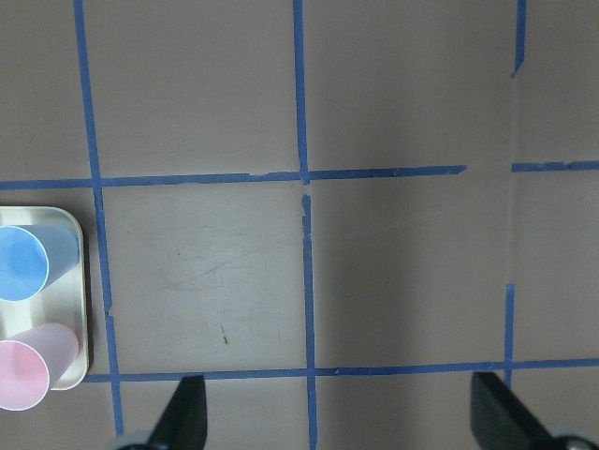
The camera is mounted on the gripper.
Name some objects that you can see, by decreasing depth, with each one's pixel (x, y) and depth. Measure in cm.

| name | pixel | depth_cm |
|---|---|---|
| white tray | [64, 302] | 52.1 |
| pink plastic cup | [32, 361] | 49.8 |
| blue plastic cup | [33, 258] | 48.8 |

